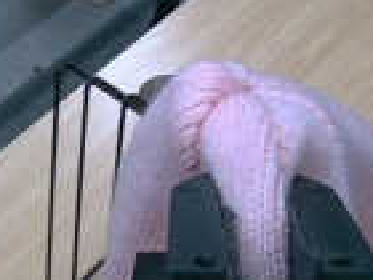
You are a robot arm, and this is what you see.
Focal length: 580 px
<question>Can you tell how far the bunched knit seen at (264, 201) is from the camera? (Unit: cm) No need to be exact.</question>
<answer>9 cm</answer>
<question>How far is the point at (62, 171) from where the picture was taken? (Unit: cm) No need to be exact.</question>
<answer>54 cm</answer>
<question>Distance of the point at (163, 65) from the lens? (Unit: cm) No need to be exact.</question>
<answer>63 cm</answer>
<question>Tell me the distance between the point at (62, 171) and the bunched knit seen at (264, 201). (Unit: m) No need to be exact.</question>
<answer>0.47 m</answer>
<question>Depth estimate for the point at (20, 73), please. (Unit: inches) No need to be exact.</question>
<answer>66 in</answer>
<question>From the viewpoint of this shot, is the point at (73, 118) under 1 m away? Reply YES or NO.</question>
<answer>YES</answer>
